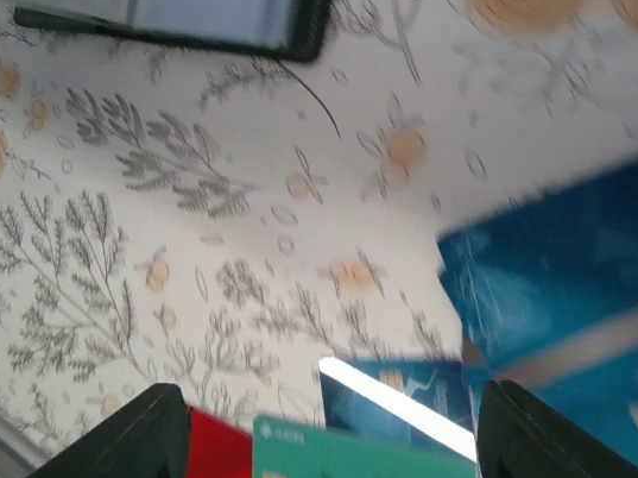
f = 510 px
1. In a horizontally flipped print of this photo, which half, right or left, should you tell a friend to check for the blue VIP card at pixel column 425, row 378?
Left
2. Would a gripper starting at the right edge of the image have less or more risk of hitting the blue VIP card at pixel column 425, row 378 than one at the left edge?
More
